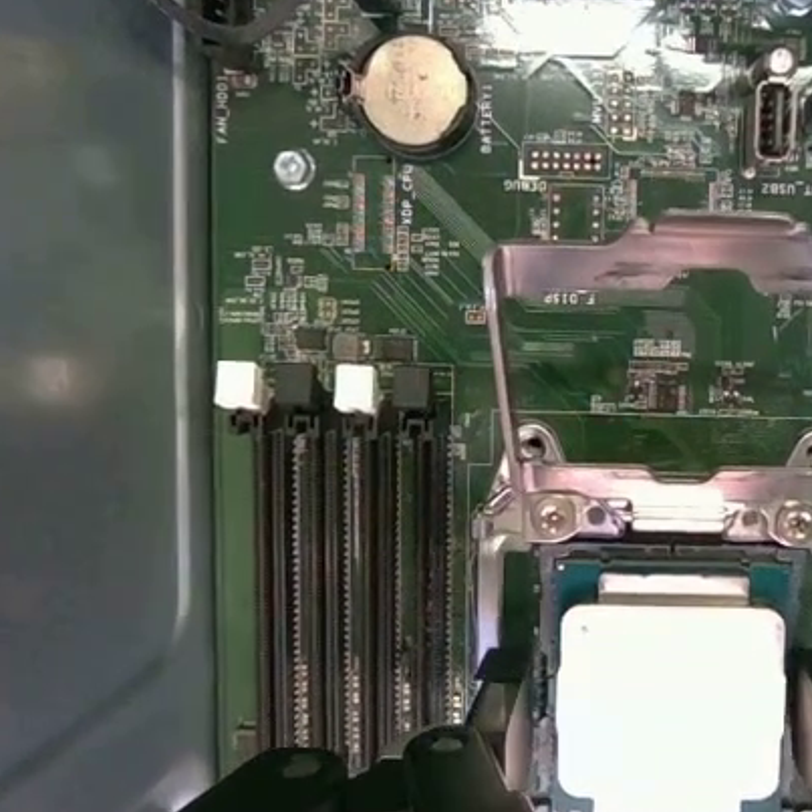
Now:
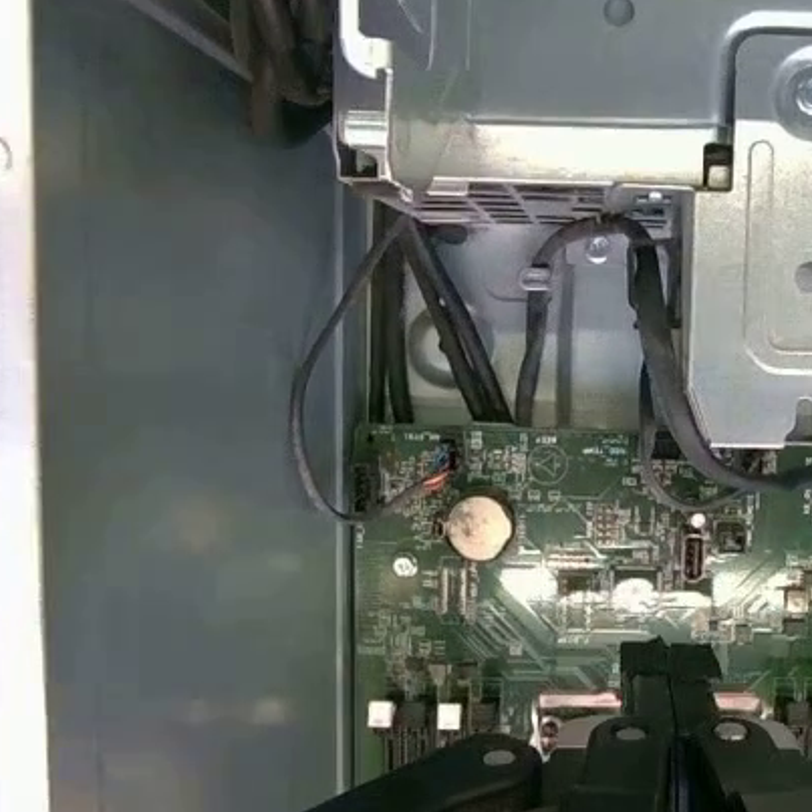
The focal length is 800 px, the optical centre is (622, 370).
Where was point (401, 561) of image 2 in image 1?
[288, 157]
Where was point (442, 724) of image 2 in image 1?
[345, 403]
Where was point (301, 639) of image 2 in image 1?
[70, 189]
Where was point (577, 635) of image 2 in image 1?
[575, 291]
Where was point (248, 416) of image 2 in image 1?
out of view
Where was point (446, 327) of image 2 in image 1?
out of view
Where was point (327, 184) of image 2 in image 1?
out of view
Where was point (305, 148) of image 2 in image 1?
out of view
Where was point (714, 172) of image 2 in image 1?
out of view
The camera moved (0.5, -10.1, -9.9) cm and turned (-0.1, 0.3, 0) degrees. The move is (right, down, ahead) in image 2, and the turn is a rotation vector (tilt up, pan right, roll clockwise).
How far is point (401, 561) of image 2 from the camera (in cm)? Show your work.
Match in image 1: (288, 157)
Lens distortion: small
Without the rotation = (288, 157) rotated by (0.1, -0.3, 0) degrees = (283, 155)
Parallax in y = 155 - 561 = -406 px
Pixels from centre = 155 - 370 = -215 px
Depth = (focal length * move down - pixels from centre * move ahead) / parallax = (800 * (-10.1) - (-215) * (-9.9)) / (-406) = (-8080 - 2128.5) / (-406) = -10208.5 / (-406) = 25.1 cm
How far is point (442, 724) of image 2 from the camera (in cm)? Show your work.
Match in image 1: (345, 403)
Lens distortion: small
Without the rotation = (345, 403) rotated by (0.1, -0.3, 0) degrees = (340, 402)
Parallax in y = 402 - 724 = -322 px
Pixels from centre = 402 - 370 = 32 px
Depth = (focal length * move down - pixels from centre * move ahead) / parallax = (800 * (-10.1) - 32 * (-9.9)) / (-322) = (-8080 - (-316.8)) / (-322) = -7763.2 / (-322) = 24.1 cm
